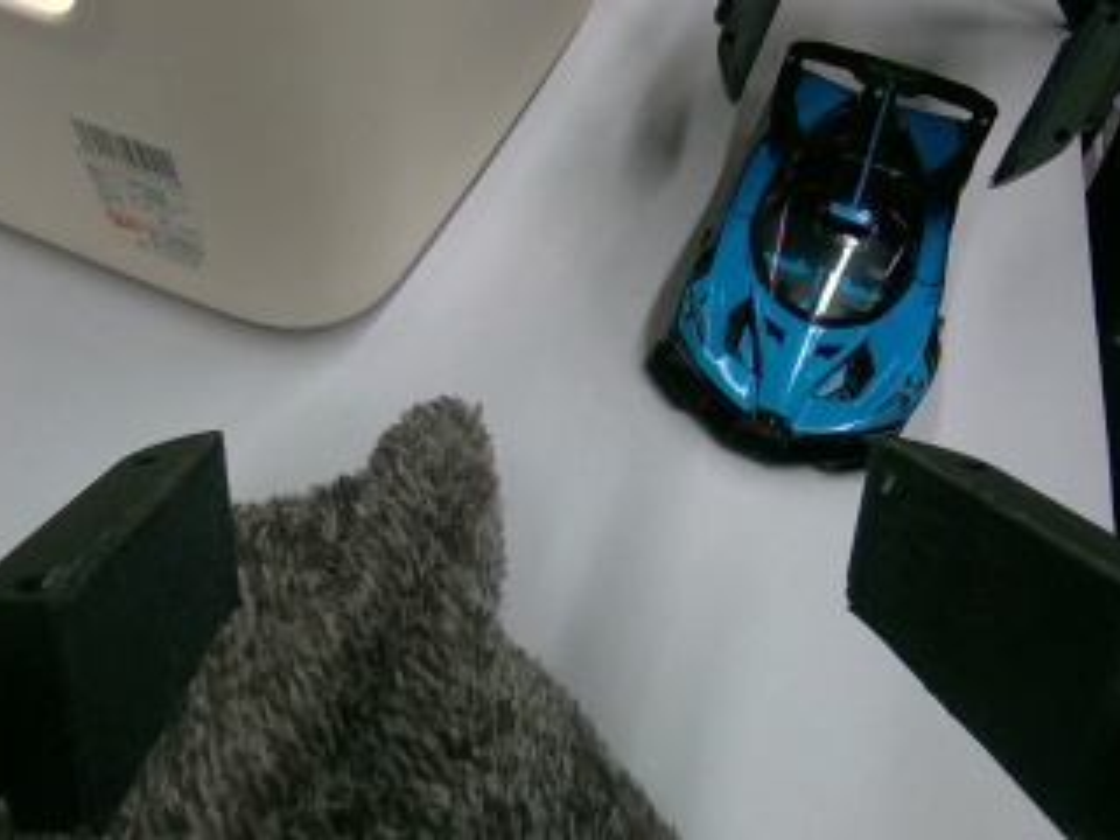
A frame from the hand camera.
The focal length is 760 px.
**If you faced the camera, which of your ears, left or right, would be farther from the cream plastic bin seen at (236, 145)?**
left

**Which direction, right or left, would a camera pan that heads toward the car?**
right

